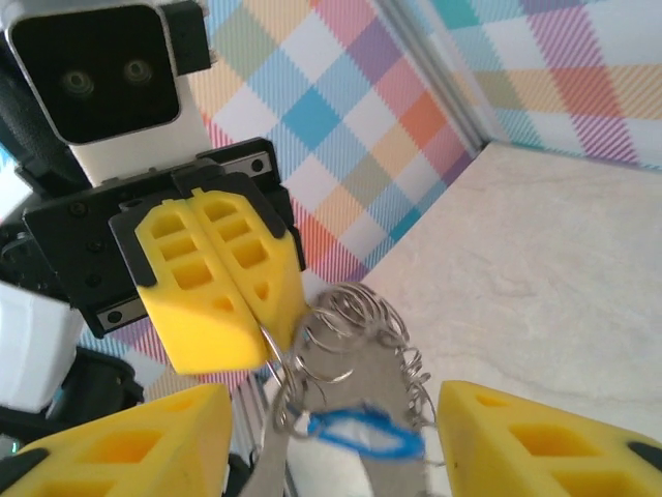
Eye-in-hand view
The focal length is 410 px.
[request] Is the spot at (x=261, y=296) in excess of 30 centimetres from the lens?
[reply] No
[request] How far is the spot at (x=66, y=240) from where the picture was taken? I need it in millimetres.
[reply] ~148 millimetres
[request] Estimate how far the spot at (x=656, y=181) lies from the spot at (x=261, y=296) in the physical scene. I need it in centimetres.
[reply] ~66 centimetres
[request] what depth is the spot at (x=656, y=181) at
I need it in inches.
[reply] ~22 inches
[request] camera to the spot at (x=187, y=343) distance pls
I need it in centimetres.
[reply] ~12 centimetres
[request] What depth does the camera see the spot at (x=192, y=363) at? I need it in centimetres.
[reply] ~13 centimetres
